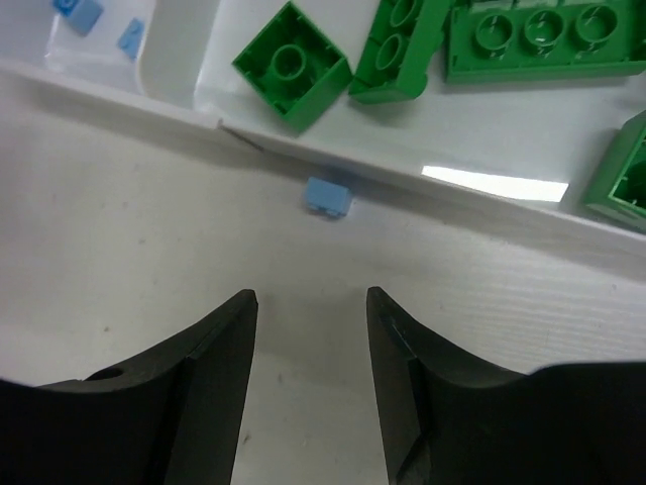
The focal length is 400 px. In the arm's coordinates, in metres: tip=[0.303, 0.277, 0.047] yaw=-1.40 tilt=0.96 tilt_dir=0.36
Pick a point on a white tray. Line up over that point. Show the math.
White tray: pixel (526, 143)
Where the gripper would land: (325, 293)
Gap right in the picture ≈ 0.080 m
Gap up in the picture ≈ 0.056 m
Picture right, in the arm's axes = (cos(yaw), sin(yaw)) = (cos(-1.40), sin(-1.40)) = (0.170, -0.985)
Picture up, in the arm's axes = (-sin(yaw), cos(yaw)) = (0.985, 0.170)
Move = gap right × picture right + gap up × picture up = 0.080 × (0.170, -0.985) + 0.056 × (0.985, 0.170) = (0.069, -0.069) m
Goal = tip + move = (0.303, 0.277) + (0.069, -0.069) = (0.372, 0.208) m
Distance to move = √(0.069² + (-0.069)²) = 0.098 m
Lined up before moving (within 0.02 m)? 0.098 ≥ 0.02, so no
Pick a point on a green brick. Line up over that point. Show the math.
Green brick: pixel (293, 65)
Where the gripper would land: (325, 293)
Gap right in the picture ≈ -0.005 m
Gap up in the picture ≈ 0.088 m
Picture right, in the arm's axes = (cos(yaw), sin(yaw)) = (cos(-1.40), sin(-1.40)) = (0.170, -0.985)
Picture up, in the arm's axes = (-sin(yaw), cos(yaw)) = (0.985, 0.170)
Move = gap right × picture right + gap up × picture up = -0.005 × (0.170, -0.985) + 0.088 × (0.985, 0.170) = (0.086, 0.020) m
Goal = tip + move = (0.303, 0.277) + (0.086, 0.020) = (0.389, 0.297) m
Distance to move = √(0.086² + 0.020²) = 0.088 m
Lined up before moving (within 0.02 m)? 0.088 ≥ 0.02, so no
